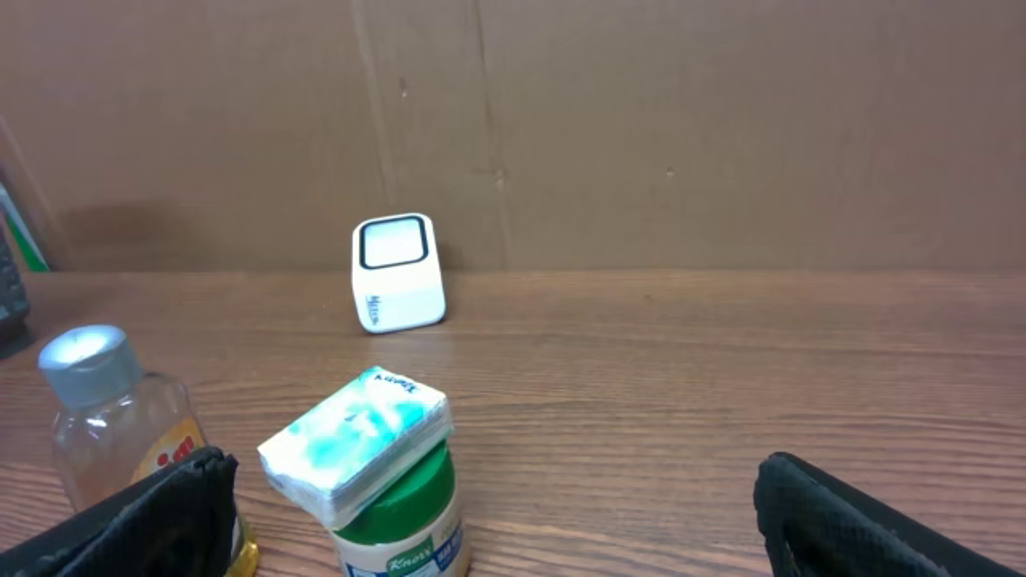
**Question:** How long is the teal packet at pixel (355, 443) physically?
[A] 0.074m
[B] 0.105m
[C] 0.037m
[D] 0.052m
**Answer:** A

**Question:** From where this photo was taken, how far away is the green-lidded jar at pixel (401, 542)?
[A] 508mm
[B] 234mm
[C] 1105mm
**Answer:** B

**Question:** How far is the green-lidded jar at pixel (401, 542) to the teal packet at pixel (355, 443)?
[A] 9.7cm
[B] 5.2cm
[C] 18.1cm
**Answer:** B

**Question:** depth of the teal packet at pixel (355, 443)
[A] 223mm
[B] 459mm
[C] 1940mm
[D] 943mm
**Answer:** A

